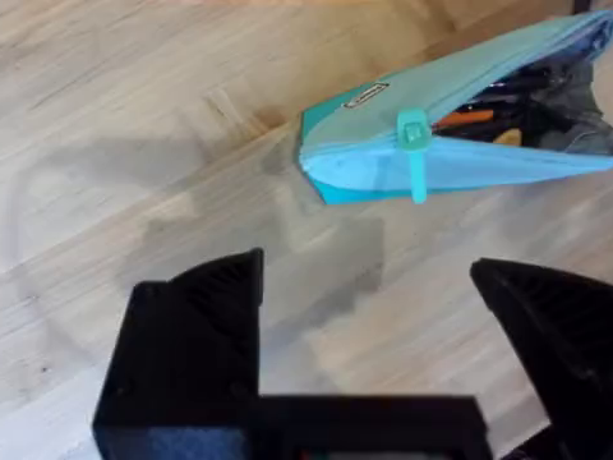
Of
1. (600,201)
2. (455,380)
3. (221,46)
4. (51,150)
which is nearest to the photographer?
(51,150)

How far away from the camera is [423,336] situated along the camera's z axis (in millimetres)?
412

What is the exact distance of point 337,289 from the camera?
386 mm

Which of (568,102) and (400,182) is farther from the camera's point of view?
(568,102)

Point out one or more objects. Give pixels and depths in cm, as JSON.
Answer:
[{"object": "bag", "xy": [460, 128], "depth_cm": 36.5}]

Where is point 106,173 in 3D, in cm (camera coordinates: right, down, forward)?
(-14.6, -4.1, 32.9)

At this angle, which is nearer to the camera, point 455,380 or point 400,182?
point 400,182

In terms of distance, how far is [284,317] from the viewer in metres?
0.37

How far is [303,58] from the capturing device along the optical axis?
1.196ft

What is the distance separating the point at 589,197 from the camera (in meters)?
0.45

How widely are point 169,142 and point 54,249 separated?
0.374 feet

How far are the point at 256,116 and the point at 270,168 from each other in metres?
0.04

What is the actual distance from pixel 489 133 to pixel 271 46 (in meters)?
0.18

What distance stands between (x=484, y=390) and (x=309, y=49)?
33.2cm

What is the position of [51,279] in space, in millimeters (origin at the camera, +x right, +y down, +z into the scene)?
(-185, 36, 322)

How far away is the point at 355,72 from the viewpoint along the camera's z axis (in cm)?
37.7

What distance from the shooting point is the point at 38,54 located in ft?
1.02

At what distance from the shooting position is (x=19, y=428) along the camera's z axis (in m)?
0.32
